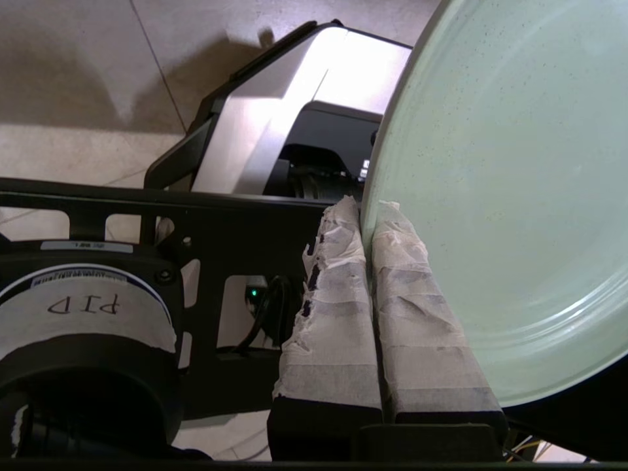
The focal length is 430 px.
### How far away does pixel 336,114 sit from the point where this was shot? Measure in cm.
53.9 cm

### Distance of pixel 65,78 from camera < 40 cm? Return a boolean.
false

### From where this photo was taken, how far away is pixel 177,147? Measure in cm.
51.2 cm

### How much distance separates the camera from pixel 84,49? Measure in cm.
62.3 cm

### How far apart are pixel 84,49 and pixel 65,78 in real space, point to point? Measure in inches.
2.0 in

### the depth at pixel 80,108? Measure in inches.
25.6 in

